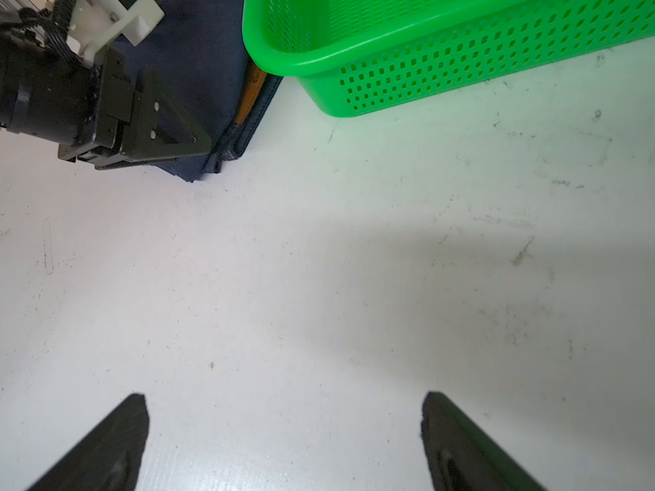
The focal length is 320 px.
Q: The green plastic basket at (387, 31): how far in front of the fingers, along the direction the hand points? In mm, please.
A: 151 millimeters from the fingertips.
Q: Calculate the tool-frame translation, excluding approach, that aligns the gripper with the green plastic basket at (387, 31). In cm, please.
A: The alignment correction needed for the green plastic basket at (387, 31) in the gripper's frame is 6.3 centimeters to the right and 10.2 centimeters up.
